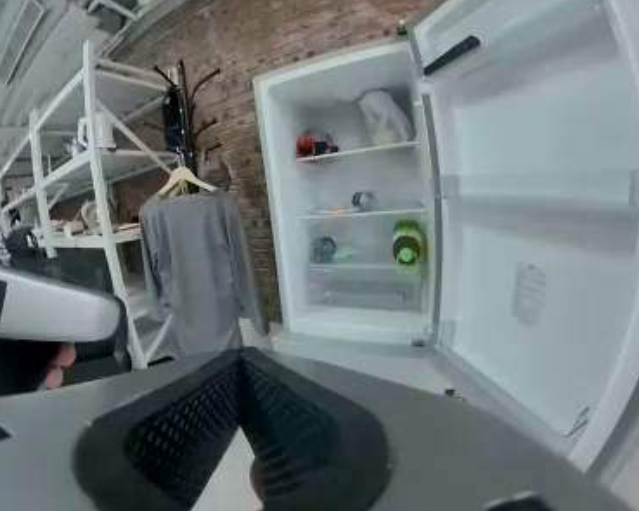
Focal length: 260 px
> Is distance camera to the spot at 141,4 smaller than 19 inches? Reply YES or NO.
NO.
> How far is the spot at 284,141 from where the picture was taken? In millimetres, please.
Somewhere near 798 millimetres.
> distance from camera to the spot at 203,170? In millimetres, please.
Close to 934 millimetres.
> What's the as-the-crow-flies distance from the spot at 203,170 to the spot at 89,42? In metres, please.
I get 0.919 metres.
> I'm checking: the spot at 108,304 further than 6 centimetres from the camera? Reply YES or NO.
YES.
